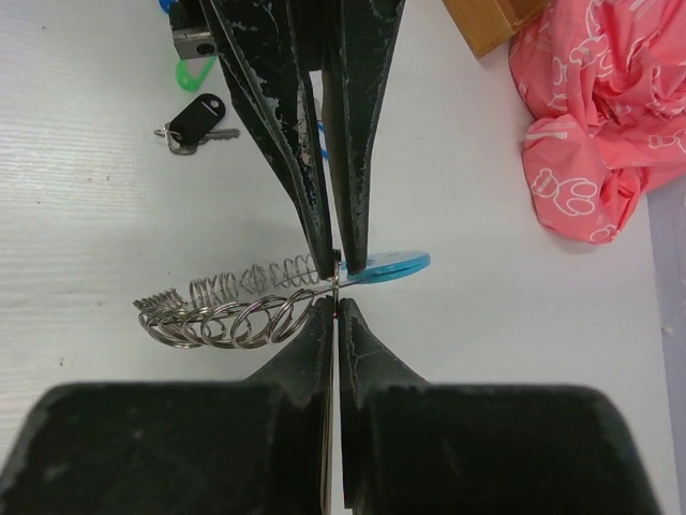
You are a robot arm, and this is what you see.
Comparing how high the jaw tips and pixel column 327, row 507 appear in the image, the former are higher.
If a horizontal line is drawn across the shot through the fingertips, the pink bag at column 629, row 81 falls above it.
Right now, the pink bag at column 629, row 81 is 0.433 metres from the gripper tips.
